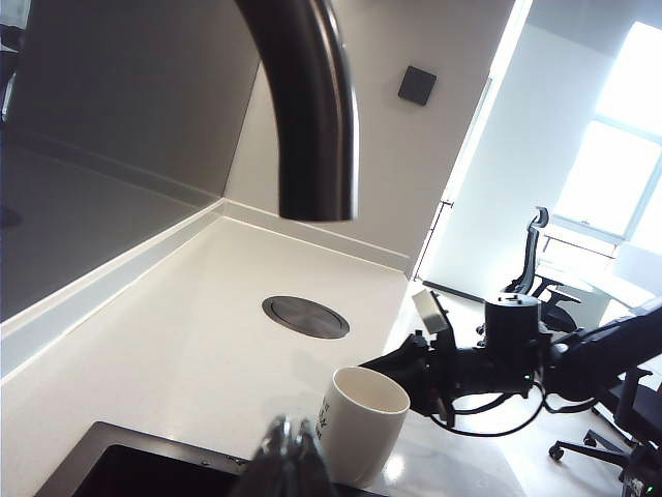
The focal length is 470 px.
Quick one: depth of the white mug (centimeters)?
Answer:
45.3 centimetres
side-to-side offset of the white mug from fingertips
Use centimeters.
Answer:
3.1 centimetres to the right
